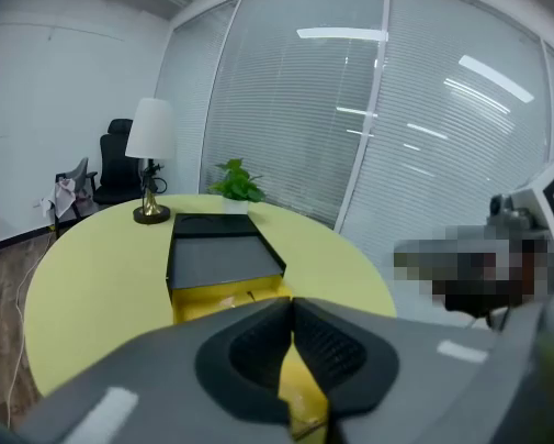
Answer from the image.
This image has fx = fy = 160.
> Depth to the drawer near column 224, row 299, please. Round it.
28 cm
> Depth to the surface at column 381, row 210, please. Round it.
73 cm
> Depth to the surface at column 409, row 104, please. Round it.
53 cm
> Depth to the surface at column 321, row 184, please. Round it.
83 cm
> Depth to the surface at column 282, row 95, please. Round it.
80 cm
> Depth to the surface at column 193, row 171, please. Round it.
125 cm
